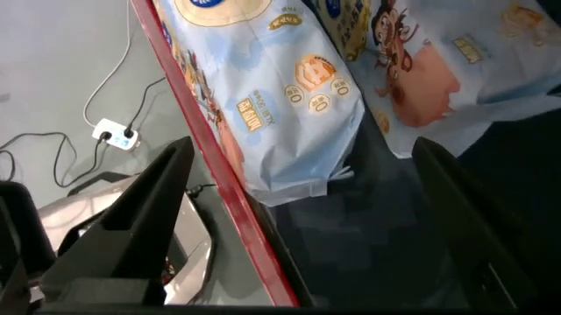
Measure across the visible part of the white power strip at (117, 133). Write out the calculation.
Physical span ≈ 9.0 cm
Endpoints: (113, 146), (121, 125)
Apparent span = sqrt((121 - 113)^2 + (146 - 125)^2) = 22 px
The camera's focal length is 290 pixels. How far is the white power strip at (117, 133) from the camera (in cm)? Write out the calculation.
Depth = focal length * physical span / apparent span = 290 * 9.0 / 22 = 118.6 cm
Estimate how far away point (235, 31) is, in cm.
15.2
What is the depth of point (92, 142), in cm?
117.7
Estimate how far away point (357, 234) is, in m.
0.227
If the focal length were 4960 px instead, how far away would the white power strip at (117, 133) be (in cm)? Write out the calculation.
Depth = focal length * physical span / apparent span = 4960 * 9.0 / 22 = 2029.1 cm
